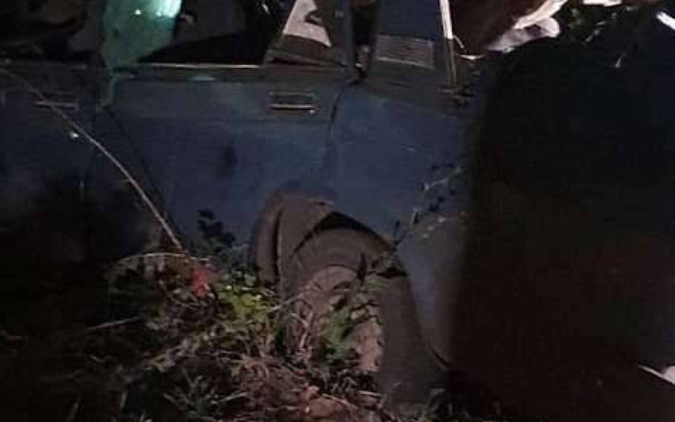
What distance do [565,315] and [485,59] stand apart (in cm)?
78

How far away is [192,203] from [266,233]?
316mm

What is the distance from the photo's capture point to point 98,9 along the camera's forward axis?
14.7 ft

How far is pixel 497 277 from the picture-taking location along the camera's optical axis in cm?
334

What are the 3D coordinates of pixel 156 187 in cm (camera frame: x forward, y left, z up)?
(424, 65, 9)

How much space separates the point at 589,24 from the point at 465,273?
1.04 metres

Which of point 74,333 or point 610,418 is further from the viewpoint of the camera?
point 74,333

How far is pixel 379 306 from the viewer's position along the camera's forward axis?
12.1 feet

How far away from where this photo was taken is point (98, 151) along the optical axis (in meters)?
4.35

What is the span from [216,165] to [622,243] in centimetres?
155

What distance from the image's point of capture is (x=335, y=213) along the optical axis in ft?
12.5

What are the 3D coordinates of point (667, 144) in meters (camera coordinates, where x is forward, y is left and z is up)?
(3.16, -0.89, 0.18)

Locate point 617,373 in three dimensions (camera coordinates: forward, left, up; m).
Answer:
(3.14, -0.75, -0.43)

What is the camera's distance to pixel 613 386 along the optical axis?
3.15 m

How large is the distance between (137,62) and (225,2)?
1.31ft

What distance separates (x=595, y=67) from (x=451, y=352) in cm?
93

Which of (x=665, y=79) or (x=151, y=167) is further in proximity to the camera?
(x=151, y=167)

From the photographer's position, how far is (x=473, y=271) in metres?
3.38

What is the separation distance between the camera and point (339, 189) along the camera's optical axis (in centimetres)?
371

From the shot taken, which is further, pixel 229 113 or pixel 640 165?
pixel 229 113

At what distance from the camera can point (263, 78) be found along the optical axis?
13.0ft
